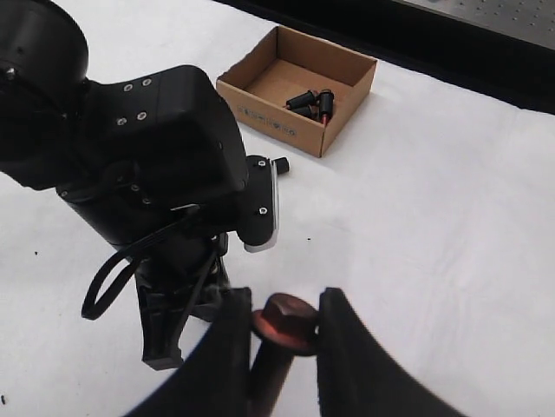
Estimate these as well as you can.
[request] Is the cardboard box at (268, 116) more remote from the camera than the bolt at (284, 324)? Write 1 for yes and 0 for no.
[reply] 1
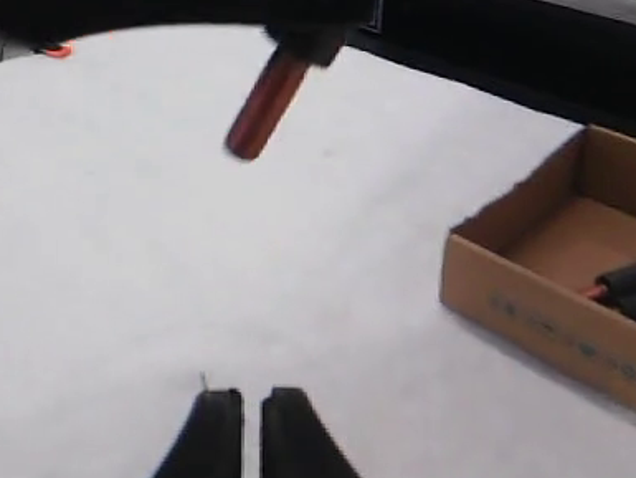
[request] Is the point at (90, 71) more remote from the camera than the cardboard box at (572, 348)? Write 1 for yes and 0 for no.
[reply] 1
